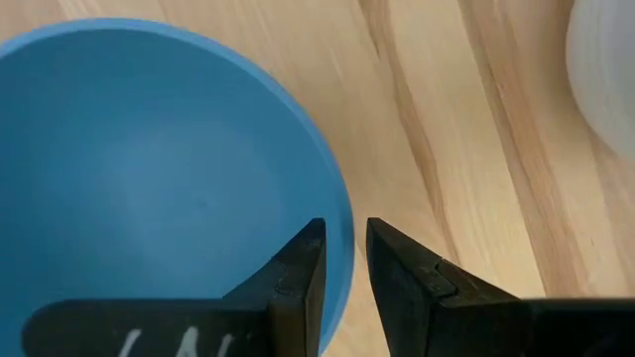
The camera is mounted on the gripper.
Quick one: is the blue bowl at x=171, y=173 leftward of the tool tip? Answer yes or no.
Yes
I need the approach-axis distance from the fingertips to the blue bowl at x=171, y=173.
5.4 cm
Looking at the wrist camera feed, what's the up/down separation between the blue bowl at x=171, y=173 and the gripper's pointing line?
0.5 cm up
